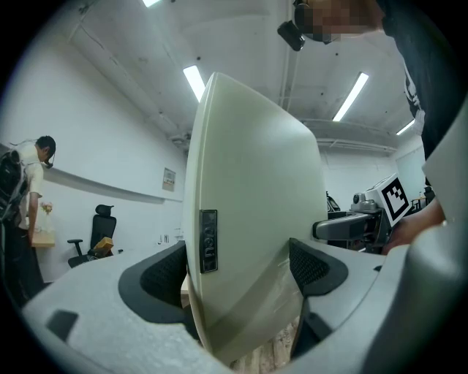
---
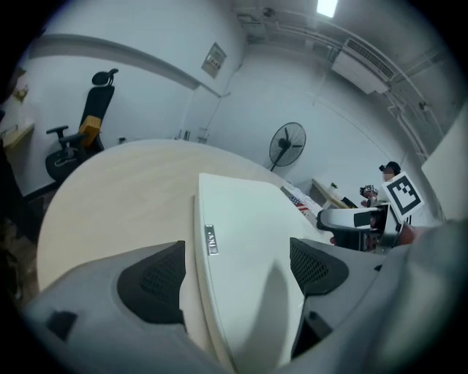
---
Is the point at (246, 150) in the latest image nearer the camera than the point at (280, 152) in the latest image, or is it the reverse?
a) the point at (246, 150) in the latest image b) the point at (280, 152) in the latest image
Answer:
b
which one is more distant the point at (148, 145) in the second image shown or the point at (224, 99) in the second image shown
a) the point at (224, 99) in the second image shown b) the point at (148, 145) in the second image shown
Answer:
a
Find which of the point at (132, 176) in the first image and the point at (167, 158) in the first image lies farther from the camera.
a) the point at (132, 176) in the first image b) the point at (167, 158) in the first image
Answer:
b
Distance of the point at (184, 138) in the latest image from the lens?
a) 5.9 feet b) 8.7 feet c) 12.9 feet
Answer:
a
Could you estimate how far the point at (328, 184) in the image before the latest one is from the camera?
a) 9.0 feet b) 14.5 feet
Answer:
a
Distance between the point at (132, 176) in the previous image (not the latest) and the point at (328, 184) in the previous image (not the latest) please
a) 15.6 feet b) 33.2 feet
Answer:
a
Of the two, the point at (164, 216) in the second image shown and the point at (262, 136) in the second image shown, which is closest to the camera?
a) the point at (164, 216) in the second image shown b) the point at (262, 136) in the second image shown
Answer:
a
